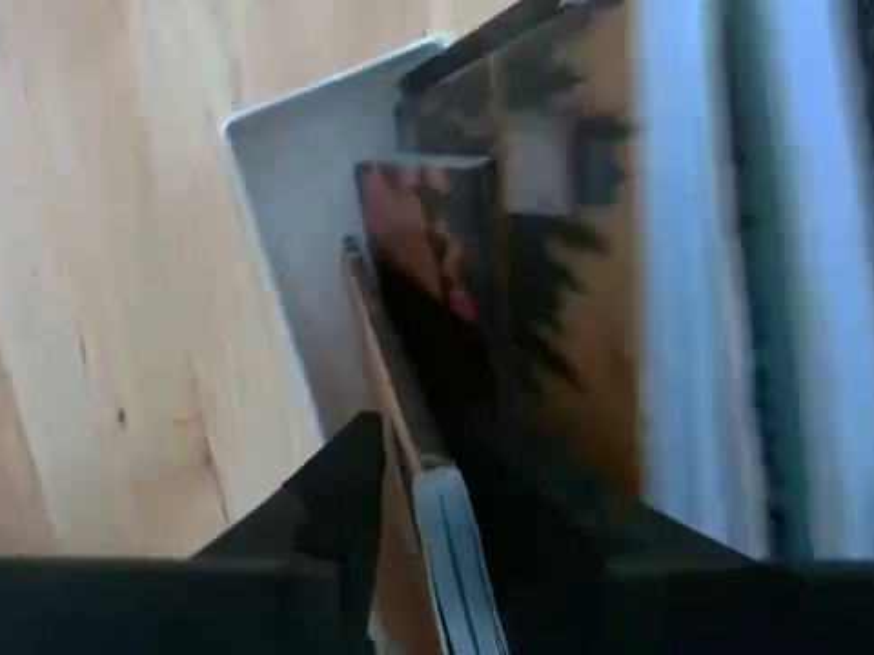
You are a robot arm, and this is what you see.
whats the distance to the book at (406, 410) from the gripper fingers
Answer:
around 6 mm
